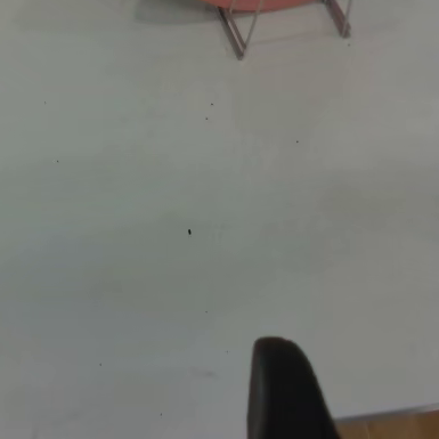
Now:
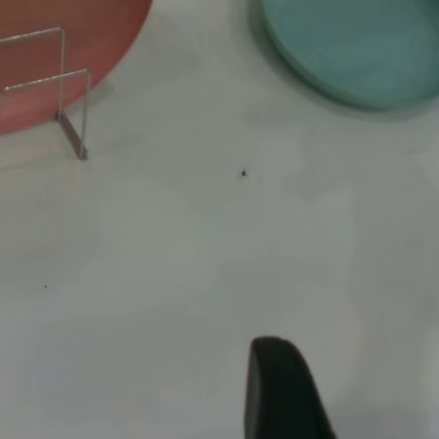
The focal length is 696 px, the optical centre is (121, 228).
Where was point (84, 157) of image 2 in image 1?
[347, 35]
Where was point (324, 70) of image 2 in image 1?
out of view
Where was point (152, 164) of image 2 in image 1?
[416, 46]
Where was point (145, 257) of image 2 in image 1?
[399, 128]
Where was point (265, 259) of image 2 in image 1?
out of view
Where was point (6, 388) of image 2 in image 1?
[252, 221]
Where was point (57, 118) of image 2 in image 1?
out of view
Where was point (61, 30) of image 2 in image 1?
out of view
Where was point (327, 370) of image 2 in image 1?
out of view
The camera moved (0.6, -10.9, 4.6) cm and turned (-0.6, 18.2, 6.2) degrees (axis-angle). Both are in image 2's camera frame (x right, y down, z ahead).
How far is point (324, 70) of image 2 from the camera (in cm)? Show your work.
Match in image 1: out of view, so can't triangulate
Depth ≈ 60.7 cm
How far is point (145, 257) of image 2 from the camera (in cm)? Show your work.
Match in image 1: (399, 128)
Lens distortion: small
Corrected for the turn = (399, 128) rotated by (0.6, -18.2, -6.2) degrees = (153, 111)
Shift in y = 111 − 257 = -146 px
Pixels from centre = 111 − 228 = -117 px
Depth = (focal length × move down − pixels from centre × move ahead) / shift = (696 × (-10.9) − (-117) × 4.6) / (-146) = (-7586.4 − (-538.2)) / (-146) = -7048.2 / (-146) = 48.3 cm
